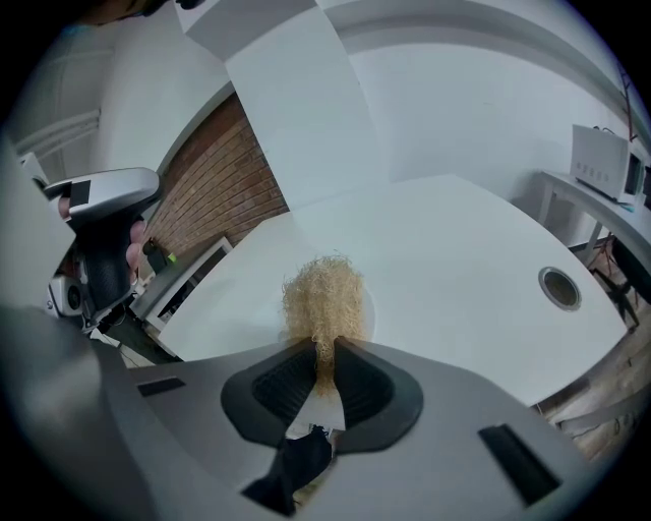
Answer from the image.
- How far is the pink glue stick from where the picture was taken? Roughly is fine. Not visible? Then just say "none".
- none
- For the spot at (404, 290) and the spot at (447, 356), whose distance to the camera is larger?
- the spot at (404, 290)
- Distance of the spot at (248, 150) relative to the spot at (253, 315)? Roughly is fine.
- ~83 cm
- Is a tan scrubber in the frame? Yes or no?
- yes
